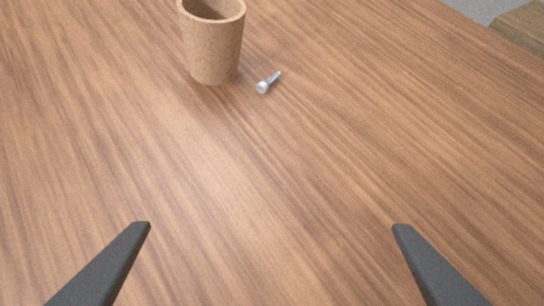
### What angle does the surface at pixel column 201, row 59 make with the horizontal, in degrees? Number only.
85

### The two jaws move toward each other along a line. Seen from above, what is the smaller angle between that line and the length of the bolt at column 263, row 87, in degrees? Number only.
56

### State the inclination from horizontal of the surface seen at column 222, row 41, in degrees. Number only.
86

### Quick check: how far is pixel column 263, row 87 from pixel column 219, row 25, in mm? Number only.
59

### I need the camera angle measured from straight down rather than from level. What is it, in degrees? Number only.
37

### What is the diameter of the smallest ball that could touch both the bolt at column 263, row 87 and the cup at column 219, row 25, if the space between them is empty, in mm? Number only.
22

